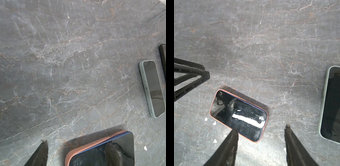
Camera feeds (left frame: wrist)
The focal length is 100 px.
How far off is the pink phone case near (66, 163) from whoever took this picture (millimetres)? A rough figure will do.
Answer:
144 millimeters.
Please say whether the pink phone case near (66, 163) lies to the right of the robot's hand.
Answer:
No.
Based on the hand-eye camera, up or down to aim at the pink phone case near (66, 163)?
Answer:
Down.
